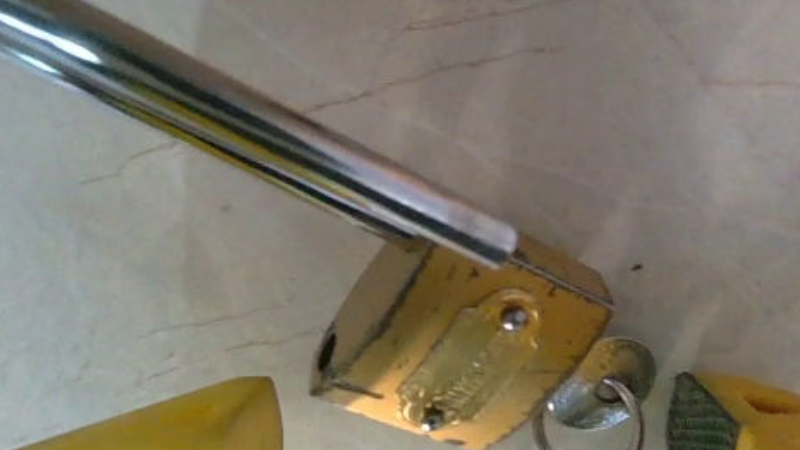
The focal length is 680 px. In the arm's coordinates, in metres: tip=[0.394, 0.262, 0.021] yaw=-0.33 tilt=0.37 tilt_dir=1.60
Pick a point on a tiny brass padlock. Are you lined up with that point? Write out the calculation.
Tiny brass padlock: pixel (467, 346)
Where the gripper would land: (478, 413)
Gap right in the picture ≈ 0.000 m
Gap up in the picture ≈ 0.015 m
Picture right, in the arm's axes = (cos(yaw), sin(yaw)) = (cos(-0.33), sin(-0.33)) = (0.946, -0.324)
Picture up, in the arm's axes = (-sin(yaw), cos(yaw)) = (0.324, 0.946)
Move = gap right × picture right + gap up × picture up = 0.000 × (0.946, -0.324) + 0.015 × (0.324, 0.946) = (0.005, 0.014) m
New position = tip + move = (0.394, 0.262) + (0.005, 0.014) = (0.399, 0.276) m
Length of the move = √(0.005² + 0.014²) = 0.015 m
Lined up (within 0.02 m)? 0.015 < 0.02, so yes
